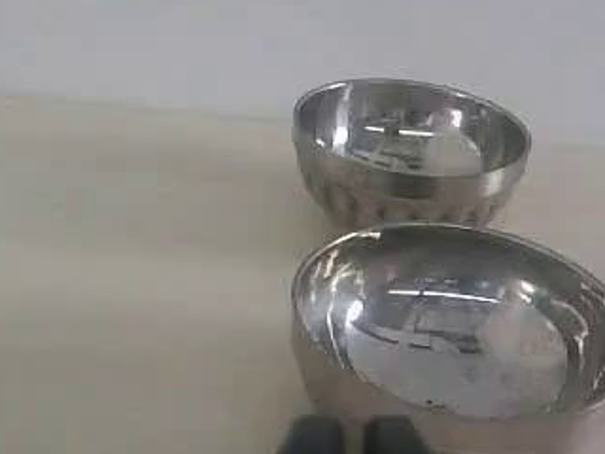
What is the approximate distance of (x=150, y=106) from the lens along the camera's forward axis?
0.71 m

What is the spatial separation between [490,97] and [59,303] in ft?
1.20

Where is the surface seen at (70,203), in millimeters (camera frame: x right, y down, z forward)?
(-137, -14, 566)

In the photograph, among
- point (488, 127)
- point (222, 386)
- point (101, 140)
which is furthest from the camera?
point (101, 140)

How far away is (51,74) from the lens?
2.300 feet

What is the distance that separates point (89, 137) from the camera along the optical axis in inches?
25.66

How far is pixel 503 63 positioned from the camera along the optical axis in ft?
2.22

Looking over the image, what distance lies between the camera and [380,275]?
405mm

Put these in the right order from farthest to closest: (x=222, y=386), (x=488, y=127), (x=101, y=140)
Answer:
(x=101, y=140)
(x=488, y=127)
(x=222, y=386)

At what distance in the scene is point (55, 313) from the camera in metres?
0.47

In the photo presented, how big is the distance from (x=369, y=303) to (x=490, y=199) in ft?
0.33

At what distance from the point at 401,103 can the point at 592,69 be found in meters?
0.19

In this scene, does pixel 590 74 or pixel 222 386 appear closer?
pixel 222 386

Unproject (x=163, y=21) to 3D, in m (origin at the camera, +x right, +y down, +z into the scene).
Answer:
(-0.097, -0.144, 0.674)

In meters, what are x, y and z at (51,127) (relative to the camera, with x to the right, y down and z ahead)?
(-0.172, -0.068, 0.660)

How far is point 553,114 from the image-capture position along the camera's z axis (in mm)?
695

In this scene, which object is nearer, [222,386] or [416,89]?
[222,386]

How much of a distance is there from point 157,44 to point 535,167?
285 mm

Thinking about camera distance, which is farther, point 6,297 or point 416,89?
point 416,89

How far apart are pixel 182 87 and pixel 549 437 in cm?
46.4

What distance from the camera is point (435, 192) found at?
443 millimetres

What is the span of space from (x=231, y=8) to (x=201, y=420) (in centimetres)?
35.5

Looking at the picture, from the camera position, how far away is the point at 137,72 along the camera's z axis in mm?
695
